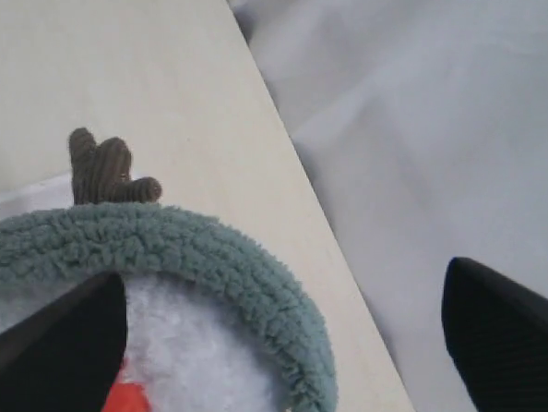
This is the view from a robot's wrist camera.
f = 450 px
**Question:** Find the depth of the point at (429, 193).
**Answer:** Roughly 45.3cm.

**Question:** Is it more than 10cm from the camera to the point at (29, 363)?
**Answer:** no

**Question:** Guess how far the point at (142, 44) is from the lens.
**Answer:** 44.1cm from the camera.

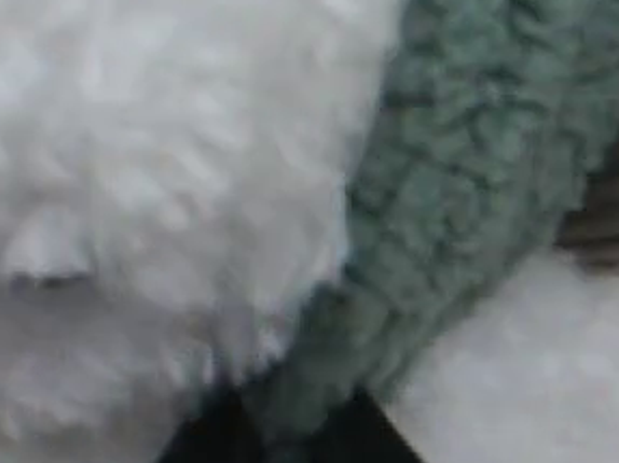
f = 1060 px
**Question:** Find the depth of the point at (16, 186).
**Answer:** Roughly 8.1cm.

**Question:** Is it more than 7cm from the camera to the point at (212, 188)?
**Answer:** yes

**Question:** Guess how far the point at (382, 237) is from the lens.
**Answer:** 10.3cm from the camera.

